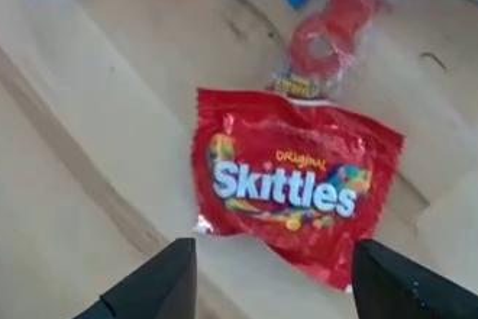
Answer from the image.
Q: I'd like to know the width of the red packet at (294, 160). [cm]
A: 5.5
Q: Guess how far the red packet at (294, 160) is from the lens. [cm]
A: 18.0
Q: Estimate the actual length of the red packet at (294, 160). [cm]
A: 7.8
